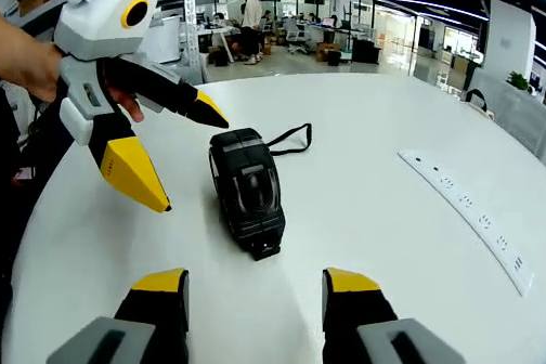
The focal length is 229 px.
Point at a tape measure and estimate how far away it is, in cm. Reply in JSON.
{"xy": [248, 189], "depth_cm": 16.2}
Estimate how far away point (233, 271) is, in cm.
17.4
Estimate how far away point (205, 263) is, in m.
0.180
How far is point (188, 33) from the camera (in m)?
0.877
